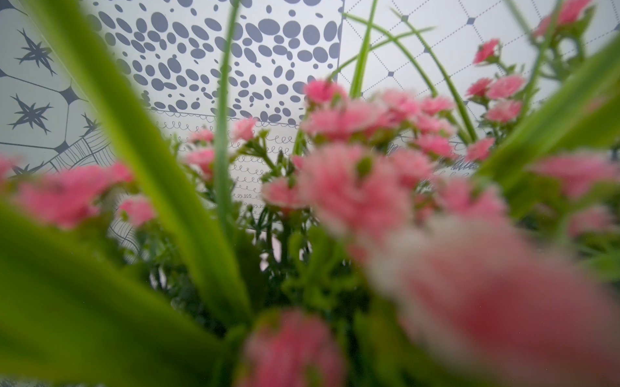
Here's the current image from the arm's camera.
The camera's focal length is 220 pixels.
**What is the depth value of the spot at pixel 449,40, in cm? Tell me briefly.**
The distance between the lens and the spot at pixel 449,40 is 25.0 centimetres.

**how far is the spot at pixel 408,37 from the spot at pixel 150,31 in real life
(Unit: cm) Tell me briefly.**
Straight-line distance, the spot at pixel 150,31 to the spot at pixel 408,37: 34.2 centimetres.

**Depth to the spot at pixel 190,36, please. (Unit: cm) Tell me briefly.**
The spot at pixel 190,36 has a depth from the camera of 29.2 centimetres.

